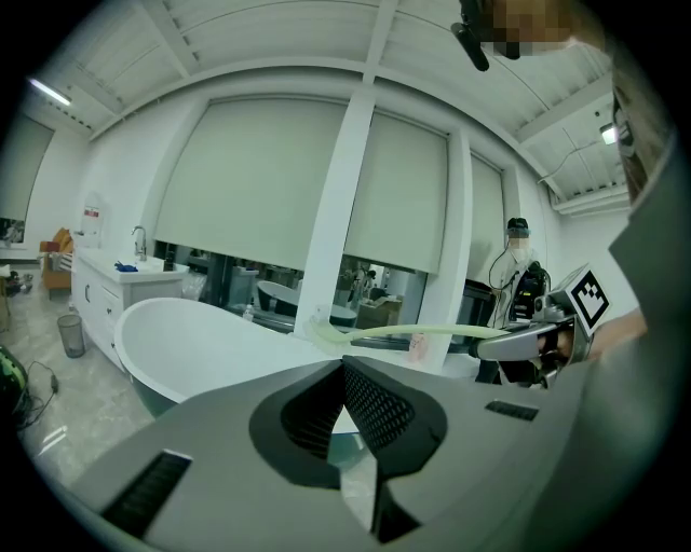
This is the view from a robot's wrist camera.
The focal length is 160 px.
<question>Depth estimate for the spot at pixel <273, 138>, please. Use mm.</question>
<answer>1007 millimeters, roughly.</answer>
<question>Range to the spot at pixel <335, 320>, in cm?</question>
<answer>It's about 162.0 centimeters away.</answer>
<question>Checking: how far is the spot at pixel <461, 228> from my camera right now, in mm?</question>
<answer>Around 1005 millimeters.</answer>
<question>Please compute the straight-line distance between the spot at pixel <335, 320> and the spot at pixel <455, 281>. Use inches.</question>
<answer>Around 44.7 inches.</answer>
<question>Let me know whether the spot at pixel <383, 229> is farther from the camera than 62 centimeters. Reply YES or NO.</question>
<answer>YES</answer>
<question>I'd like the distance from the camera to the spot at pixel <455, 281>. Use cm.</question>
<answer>Its depth is about 100.1 centimeters.</answer>
